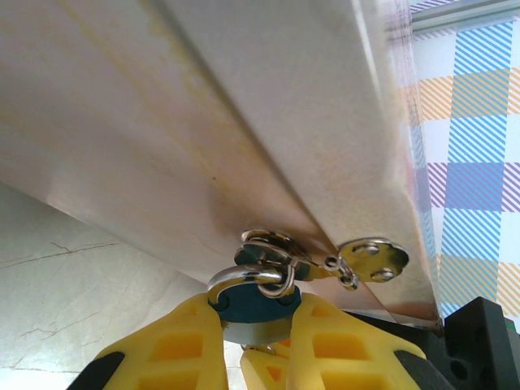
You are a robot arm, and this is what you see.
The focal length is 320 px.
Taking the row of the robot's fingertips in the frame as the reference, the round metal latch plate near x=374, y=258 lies above it.
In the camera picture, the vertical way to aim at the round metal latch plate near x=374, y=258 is up.
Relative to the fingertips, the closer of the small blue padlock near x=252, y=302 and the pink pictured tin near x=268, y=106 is the small blue padlock.
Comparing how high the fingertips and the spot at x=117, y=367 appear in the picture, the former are higher.
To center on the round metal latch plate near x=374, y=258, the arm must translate right.
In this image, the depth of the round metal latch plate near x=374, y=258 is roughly 6.9 centimeters.
